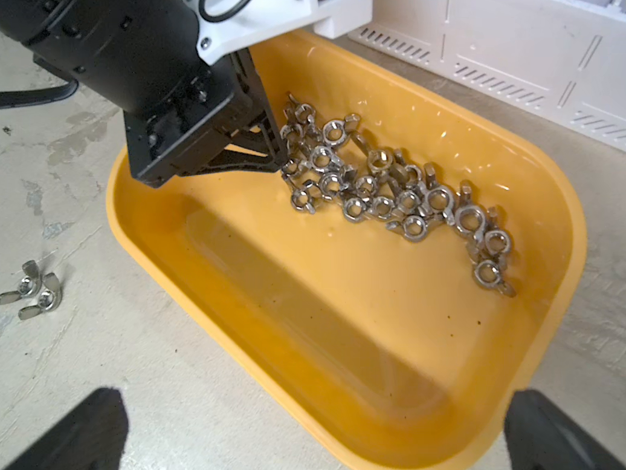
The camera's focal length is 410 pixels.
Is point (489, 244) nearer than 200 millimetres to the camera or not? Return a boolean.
False
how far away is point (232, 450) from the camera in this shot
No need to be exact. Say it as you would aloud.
Two hundred fifty-nine millimetres
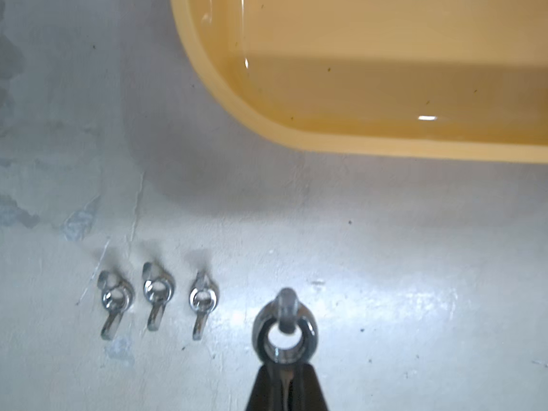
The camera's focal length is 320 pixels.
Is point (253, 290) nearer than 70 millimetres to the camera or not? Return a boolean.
False
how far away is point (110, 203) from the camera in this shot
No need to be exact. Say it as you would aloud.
One hundred seventy-five millimetres
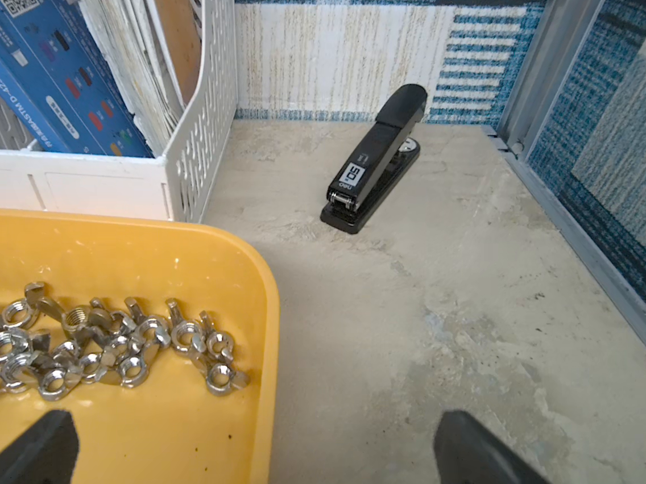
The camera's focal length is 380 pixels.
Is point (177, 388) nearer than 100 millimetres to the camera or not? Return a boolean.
False
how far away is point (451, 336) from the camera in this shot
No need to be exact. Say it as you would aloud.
Two hundred sixty-four millimetres
